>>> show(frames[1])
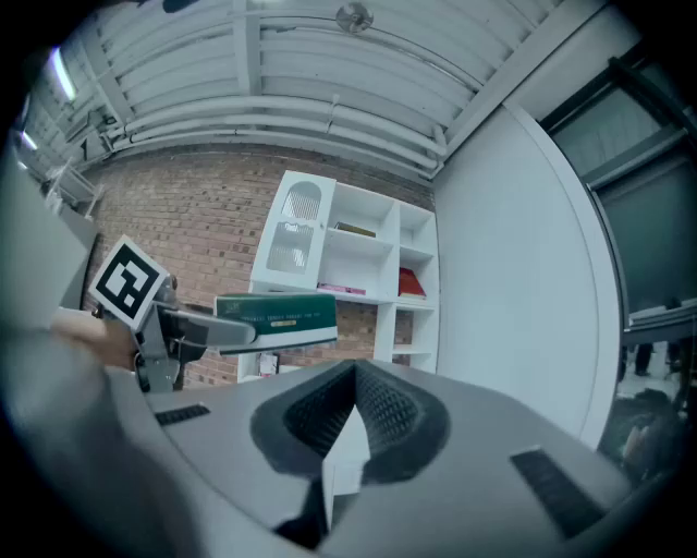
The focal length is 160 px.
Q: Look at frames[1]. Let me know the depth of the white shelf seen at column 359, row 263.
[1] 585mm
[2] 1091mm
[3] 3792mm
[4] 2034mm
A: 2
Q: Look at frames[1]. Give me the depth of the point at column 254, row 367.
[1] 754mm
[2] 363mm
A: 1
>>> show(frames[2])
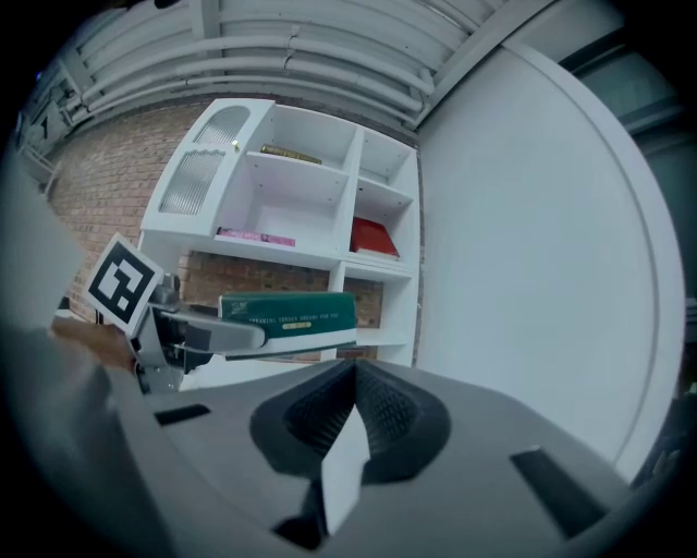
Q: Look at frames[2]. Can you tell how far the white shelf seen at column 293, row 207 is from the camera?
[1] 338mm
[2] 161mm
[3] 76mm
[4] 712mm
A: 4
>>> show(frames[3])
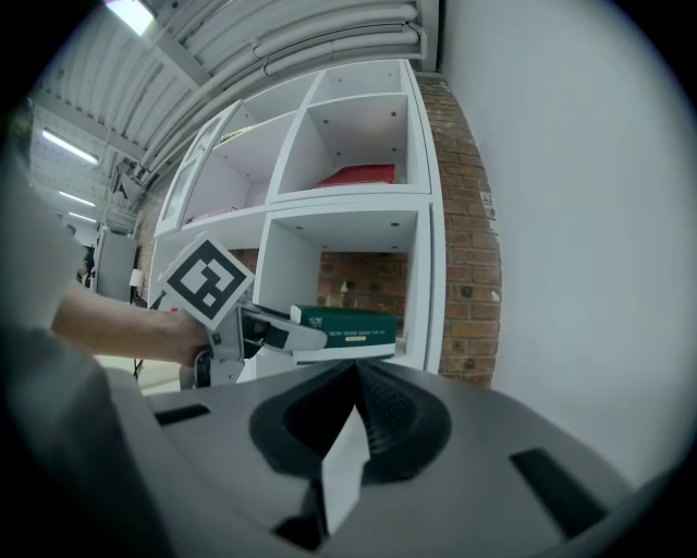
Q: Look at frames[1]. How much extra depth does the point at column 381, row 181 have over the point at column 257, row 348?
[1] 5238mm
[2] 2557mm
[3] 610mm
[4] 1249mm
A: 4
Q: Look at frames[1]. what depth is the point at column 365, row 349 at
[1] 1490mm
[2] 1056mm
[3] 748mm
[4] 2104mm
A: 2
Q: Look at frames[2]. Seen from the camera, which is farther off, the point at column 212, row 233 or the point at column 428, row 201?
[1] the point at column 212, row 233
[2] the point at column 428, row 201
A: 2
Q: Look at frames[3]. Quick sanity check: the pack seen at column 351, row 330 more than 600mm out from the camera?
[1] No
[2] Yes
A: 1
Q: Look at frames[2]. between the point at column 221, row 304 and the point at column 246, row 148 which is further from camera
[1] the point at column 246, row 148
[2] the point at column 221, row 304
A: 1
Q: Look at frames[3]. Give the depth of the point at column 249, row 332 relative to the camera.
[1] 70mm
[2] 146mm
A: 2
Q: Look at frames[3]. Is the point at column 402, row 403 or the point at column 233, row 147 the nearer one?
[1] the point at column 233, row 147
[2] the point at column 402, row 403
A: 2
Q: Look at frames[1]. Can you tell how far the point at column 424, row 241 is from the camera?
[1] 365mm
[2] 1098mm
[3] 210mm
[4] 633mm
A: 2
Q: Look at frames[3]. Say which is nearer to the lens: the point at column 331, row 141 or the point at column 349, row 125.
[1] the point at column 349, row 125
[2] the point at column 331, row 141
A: 1
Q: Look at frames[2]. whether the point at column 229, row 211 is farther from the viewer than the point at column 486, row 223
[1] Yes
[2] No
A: 2
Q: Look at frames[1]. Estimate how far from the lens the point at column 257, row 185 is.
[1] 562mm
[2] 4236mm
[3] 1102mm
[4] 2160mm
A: 3
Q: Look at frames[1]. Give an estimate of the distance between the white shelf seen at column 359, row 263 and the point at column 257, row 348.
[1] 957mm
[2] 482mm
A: 1
